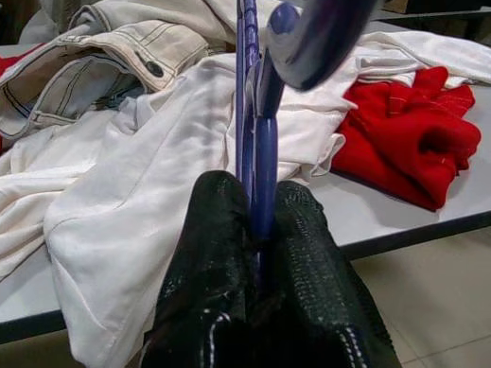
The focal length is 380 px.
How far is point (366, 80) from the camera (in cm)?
41.6
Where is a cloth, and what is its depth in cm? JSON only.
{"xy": [411, 142], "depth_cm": 28.1}
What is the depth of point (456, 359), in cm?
90.7
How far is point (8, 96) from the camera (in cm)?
33.1
